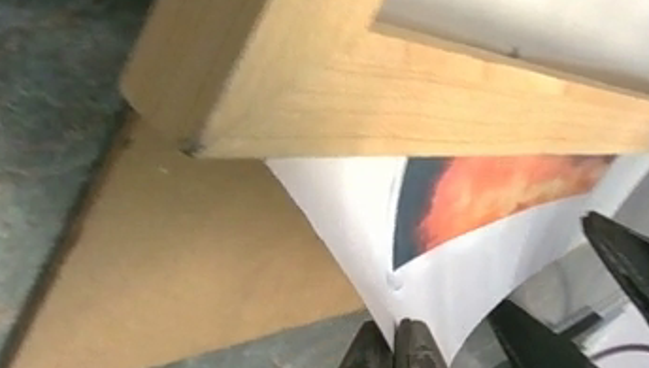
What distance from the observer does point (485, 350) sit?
46.0cm

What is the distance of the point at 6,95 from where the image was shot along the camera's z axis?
111 mm

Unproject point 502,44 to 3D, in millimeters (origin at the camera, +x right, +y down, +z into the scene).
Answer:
(43, -34, 196)

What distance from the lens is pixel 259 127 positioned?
111 millimetres

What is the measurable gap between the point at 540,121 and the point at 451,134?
49mm

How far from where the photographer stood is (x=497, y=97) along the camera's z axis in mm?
172

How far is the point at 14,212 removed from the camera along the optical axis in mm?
126

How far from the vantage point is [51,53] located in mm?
112

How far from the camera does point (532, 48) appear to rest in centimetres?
21.1

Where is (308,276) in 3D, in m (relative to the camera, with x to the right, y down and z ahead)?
(-0.004, 0.024, 0.213)

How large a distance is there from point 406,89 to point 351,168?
0.032 m

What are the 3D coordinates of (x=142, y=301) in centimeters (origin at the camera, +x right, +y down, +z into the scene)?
(-3.5, 2.3, 16.4)

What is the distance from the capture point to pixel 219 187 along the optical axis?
158 mm

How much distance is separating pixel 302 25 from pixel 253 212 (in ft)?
0.245

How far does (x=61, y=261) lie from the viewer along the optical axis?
5.53 inches

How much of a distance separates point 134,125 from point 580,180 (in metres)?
0.241

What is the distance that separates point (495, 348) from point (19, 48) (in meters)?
0.412
